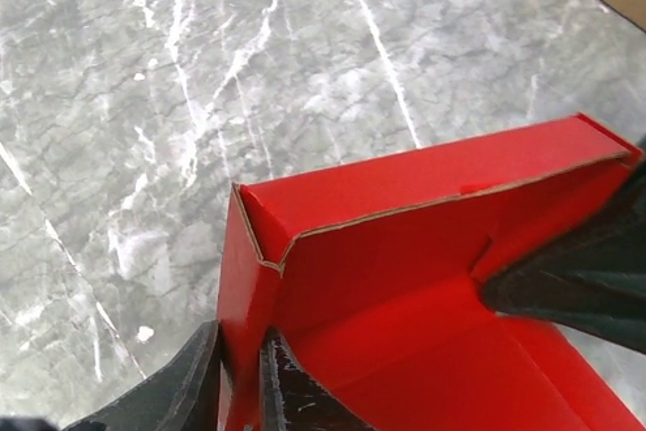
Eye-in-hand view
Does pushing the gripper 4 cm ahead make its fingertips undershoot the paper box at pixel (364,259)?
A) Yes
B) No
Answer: B)
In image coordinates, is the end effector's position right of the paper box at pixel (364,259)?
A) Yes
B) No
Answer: B)
